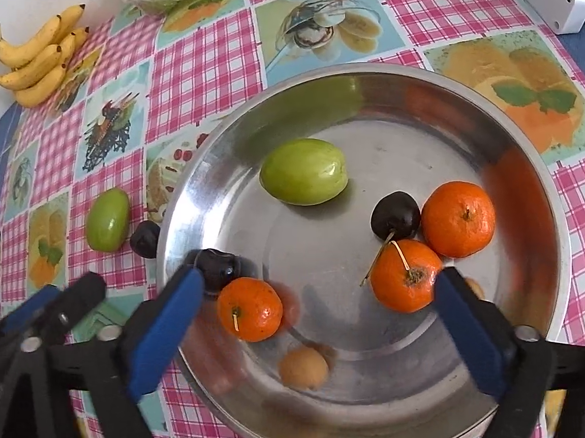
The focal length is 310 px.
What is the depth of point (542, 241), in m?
0.132
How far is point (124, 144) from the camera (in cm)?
26.8
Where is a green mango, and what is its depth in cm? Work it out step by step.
Position in the image: (304, 171)
Endpoints: (260, 172), (346, 172)
Size in pixels = 346 - 260 = 86 px
Physical size ≈ 5.1 cm
Distance from the camera = focal length · physical size / size in pixels = 310 · 5.1 / 86 = 18.4 cm
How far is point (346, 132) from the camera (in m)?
0.205
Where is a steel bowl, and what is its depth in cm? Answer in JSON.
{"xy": [398, 403], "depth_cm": 13.9}
